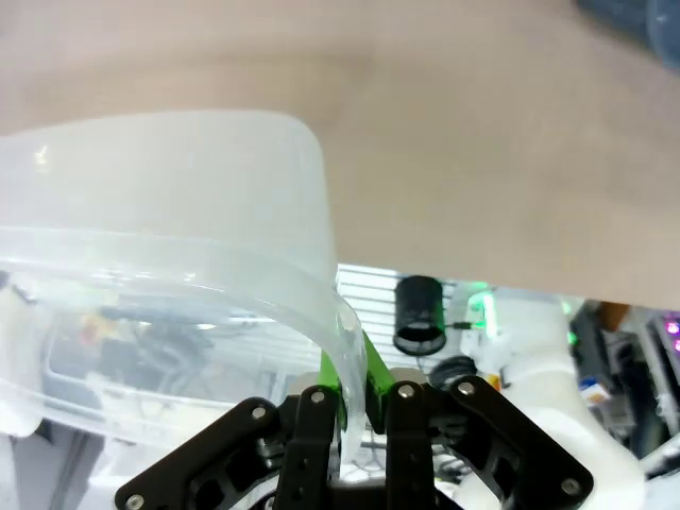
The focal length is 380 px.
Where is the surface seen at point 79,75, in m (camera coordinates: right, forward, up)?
(-0.250, 0.277, 0.178)

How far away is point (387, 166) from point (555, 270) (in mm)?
220

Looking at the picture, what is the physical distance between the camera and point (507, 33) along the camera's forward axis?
231 mm

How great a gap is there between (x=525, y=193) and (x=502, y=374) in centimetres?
28.6

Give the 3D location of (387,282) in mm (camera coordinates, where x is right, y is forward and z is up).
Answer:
(72, 592, -30)

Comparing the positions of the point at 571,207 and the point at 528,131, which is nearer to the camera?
the point at 528,131

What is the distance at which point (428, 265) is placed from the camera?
39.1 cm

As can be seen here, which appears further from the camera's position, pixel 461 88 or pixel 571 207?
pixel 571 207

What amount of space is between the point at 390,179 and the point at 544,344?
330 mm

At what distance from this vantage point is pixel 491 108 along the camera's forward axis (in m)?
0.273

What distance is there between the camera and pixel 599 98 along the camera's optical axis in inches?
9.72

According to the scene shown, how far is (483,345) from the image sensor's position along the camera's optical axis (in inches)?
22.83

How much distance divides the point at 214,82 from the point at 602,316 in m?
1.937

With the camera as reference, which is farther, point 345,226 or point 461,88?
point 345,226

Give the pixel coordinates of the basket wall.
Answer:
(192, 181)

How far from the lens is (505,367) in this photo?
490mm

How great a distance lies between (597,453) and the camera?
349 mm

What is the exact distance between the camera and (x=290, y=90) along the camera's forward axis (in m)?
0.284
